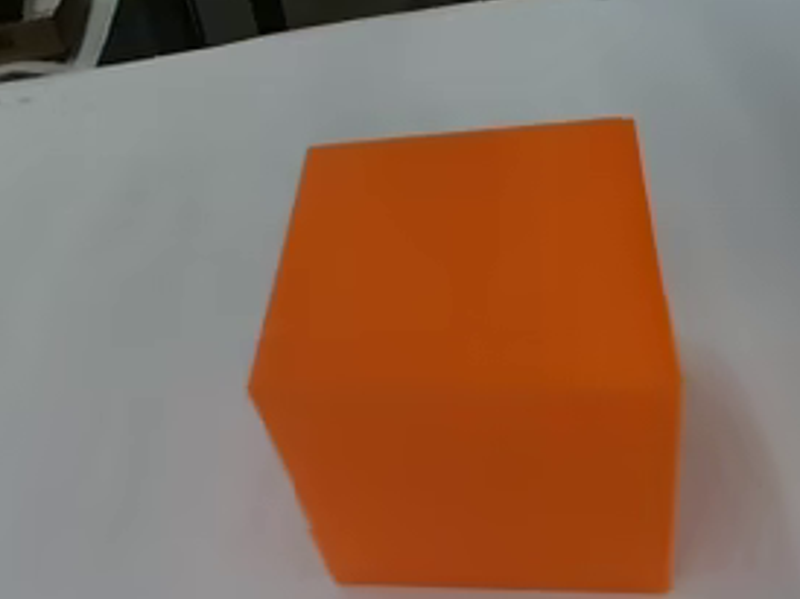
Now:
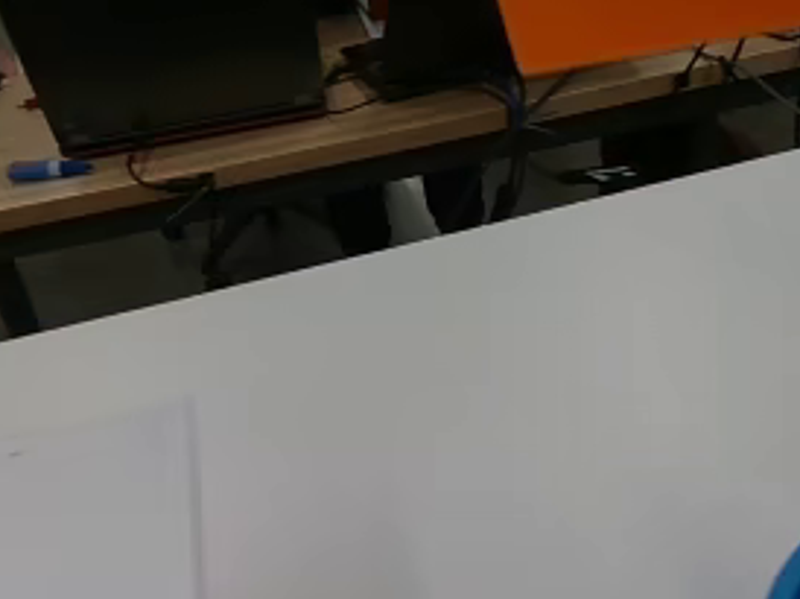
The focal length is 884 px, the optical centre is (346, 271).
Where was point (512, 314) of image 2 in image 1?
out of view
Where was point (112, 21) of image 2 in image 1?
out of view
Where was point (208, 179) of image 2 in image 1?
out of view
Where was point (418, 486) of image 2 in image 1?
out of view
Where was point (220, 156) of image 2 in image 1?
out of view
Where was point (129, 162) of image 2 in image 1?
out of view
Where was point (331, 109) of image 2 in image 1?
out of view
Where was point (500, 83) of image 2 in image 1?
out of view
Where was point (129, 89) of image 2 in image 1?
out of view
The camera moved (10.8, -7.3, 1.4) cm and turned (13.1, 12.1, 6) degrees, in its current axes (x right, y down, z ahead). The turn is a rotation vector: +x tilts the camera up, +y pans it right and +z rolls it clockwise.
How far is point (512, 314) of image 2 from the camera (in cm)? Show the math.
Same point in image 1: out of view, so can't triangulate
Depth ≈ 55.3 cm
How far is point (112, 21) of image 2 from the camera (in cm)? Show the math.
Same point in image 1: out of view, so can't triangulate
Depth ≈ 106.0 cm
